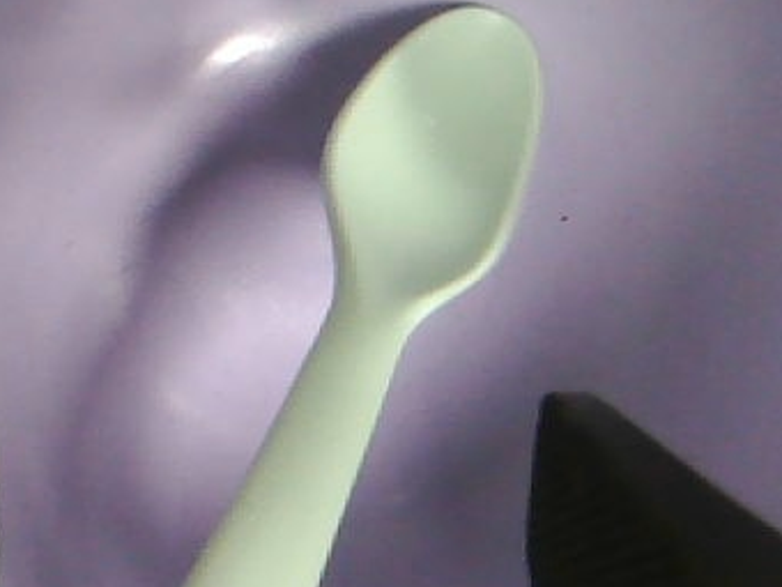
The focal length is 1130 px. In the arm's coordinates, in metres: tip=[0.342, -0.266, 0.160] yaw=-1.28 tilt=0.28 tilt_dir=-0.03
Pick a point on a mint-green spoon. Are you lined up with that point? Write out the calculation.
Mint-green spoon: pixel (428, 153)
Spot straight below the gripper: (209, 323)
Error right in the image ≈ 0.033 m
Error up in the image ≈ 0.031 m
Image right, in the arm's axes = (cos(yaw), sin(yaw)) = (cos(-1.28), sin(-1.28)) = (0.287, -0.958)
Image up, in the arm's axes = (-sin(yaw), cos(yaw)) = (0.958, 0.287)
Move = error right × image right + error up × image up = 0.033 × (0.287, -0.958) + 0.031 × (0.958, 0.287) = (0.039, -0.023) m
New position = tip + move = (0.342, -0.266) + (0.039, -0.023) = (0.381, -0.289) m
Length of the move = √(0.039² + (-0.023)²) = 0.045 m
Lined up (within 0.02 m)? 0.045 ≥ 0.02, so no
